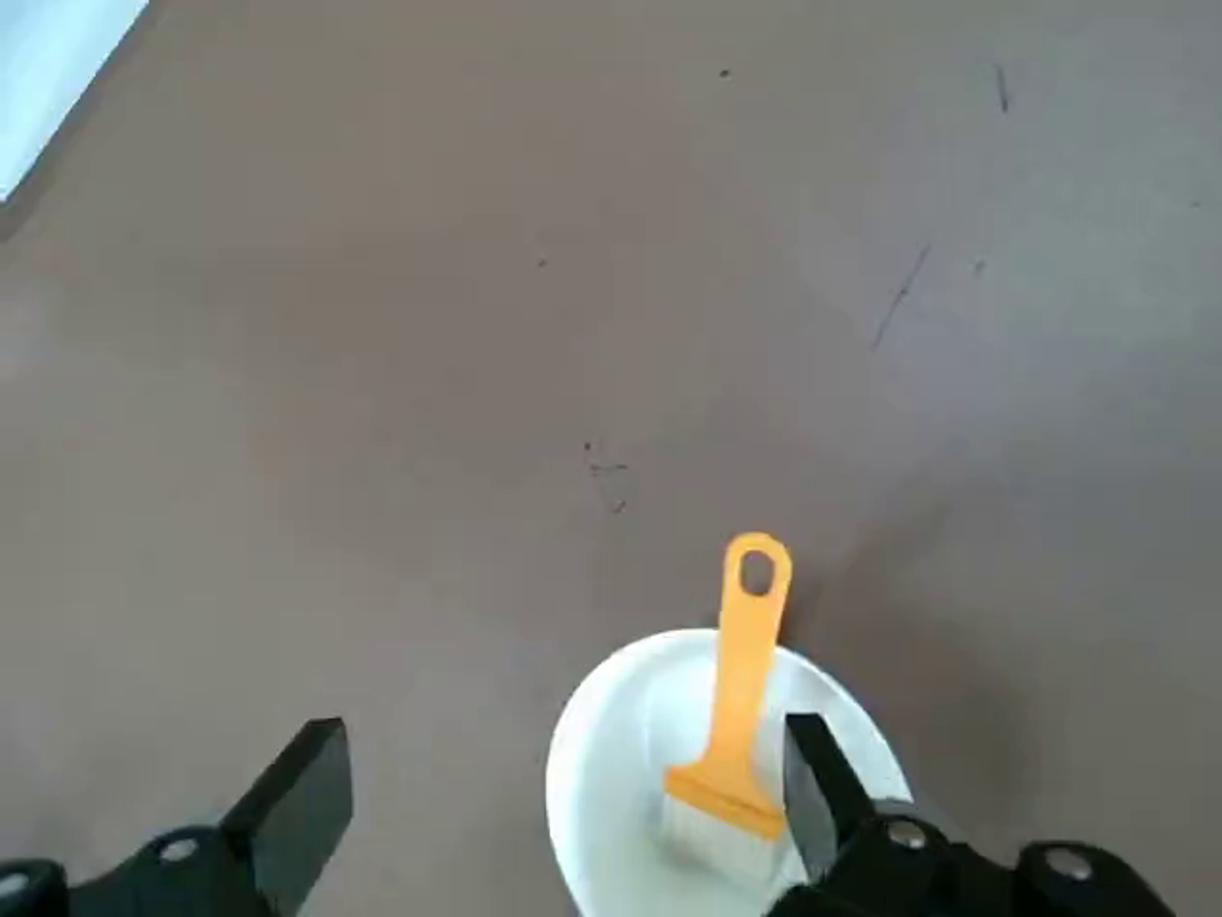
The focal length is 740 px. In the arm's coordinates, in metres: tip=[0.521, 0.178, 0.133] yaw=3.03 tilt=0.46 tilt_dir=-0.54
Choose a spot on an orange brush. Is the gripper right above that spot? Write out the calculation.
Orange brush: pixel (736, 700)
Going straight down, the gripper lands at: (701, 648)
Error right in the picture ≈ 0.008 m
Error up in the picture ≈ -0.018 m
Picture right, in the arm's axes = (cos(yaw), sin(yaw)) = (cos(3.03), sin(3.03)) = (-0.994, 0.111)
Picture up, in the arm's axes = (-sin(yaw), cos(yaw)) = (-0.111, -0.994)
Move = error right × picture right + error up × picture up = 0.008 × (-0.994, 0.111) + (-0.018) × (-0.111, -0.994) = (-0.006, 0.019) m
Goal = tip + move = (0.521, 0.178) + (-0.006, 0.019) = (0.515, 0.197) m
Length of the move = √((-0.006)² + 0.019²) = 0.01992 m
Lined up (within 0.02 m)? 0.01992 < 0.02, so yes
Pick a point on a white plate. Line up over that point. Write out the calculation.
White plate: pixel (631, 765)
Going straight down, the gripper lands at: (701, 648)
Error right in the picture ≈ -0.036 m
Error up in the picture ≈ -0.049 m
Picture right, in the arm's axes = (cos(yaw), sin(yaw)) = (cos(3.03), sin(3.03)) = (-0.994, 0.111)
Picture up, in the arm's axes = (-sin(yaw), cos(yaw)) = (-0.111, -0.994)
Move = error right × picture right + error up × picture up = -0.036 × (-0.994, 0.111) + (-0.049) × (-0.111, -0.994) = (0.041, 0.045) m
Goal = tip + move = (0.521, 0.178) + (0.041, 0.045) = (0.562, 0.223) m
Length of the move = √(0.041² + 0.045²) = 0.061 m
Lined up before the move (within 0.02 m)? 0.061 ≥ 0.02, so no
